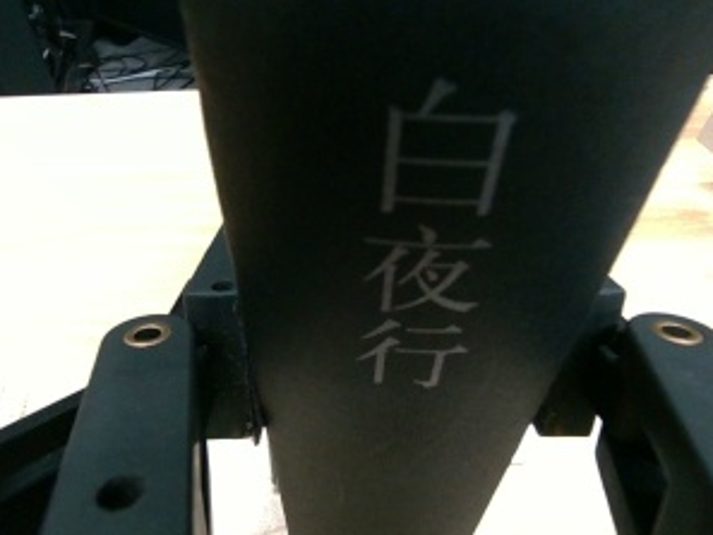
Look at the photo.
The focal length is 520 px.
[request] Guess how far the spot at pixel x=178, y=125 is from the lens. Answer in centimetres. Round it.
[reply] ~28cm.
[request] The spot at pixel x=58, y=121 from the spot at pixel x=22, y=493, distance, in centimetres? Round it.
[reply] ~27cm.
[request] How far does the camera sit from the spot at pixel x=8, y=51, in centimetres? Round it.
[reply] ~115cm.
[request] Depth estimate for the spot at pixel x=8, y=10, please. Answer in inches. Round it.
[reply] ~44in.
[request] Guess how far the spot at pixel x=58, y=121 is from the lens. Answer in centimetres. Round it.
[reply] ~28cm.
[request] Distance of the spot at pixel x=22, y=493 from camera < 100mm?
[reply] Yes.
